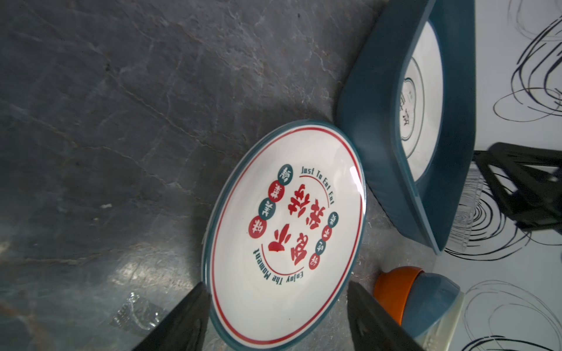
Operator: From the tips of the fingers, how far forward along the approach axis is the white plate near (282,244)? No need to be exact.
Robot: Along the tool axis, the white plate near (282,244) sits beyond the tool tip by 0.08 m.
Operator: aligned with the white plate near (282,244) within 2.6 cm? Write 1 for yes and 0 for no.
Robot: 0
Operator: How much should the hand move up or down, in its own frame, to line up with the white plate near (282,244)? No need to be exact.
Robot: The gripper's vertical error to the white plate near (282,244), expressed in its own frame, is 0.05 m down.
